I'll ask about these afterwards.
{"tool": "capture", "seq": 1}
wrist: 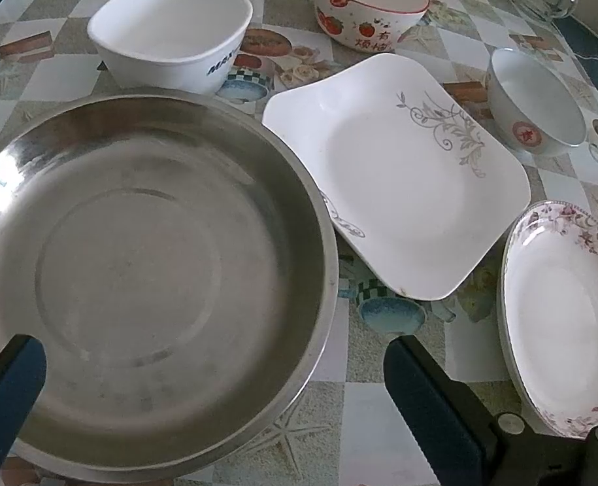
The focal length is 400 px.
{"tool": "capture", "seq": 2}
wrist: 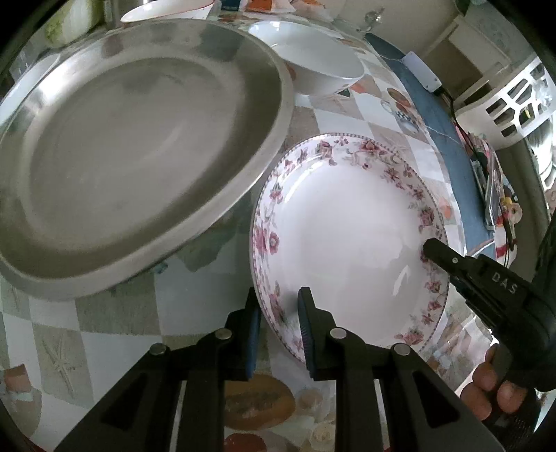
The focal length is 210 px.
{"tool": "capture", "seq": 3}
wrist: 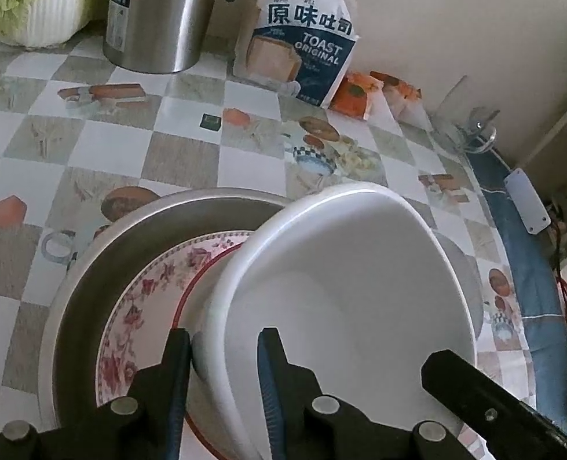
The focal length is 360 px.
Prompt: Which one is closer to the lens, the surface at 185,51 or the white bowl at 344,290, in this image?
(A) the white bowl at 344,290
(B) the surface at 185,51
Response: A

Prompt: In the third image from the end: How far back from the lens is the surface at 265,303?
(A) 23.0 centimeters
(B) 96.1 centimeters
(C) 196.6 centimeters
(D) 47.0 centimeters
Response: A

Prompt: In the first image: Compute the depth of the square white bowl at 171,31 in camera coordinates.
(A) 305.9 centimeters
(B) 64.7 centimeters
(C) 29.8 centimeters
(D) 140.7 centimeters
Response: C

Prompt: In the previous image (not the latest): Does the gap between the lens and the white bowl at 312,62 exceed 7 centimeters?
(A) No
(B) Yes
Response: B

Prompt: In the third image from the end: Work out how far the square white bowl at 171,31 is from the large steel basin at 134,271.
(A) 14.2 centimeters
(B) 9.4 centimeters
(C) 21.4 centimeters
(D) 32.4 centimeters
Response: C

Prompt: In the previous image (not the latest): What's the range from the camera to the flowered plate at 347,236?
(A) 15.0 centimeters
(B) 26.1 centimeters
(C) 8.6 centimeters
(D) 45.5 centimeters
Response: A

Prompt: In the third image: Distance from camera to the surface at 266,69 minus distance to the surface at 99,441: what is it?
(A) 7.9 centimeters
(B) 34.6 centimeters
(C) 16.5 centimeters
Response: B

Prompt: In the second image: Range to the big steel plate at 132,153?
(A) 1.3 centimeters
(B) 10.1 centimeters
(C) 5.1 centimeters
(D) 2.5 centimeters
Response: B

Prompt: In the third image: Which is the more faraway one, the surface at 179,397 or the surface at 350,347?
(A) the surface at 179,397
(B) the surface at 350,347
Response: B

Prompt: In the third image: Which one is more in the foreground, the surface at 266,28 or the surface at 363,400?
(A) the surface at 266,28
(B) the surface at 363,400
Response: B

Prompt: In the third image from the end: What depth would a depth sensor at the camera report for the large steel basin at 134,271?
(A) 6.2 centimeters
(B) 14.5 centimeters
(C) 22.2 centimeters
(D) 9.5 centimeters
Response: C

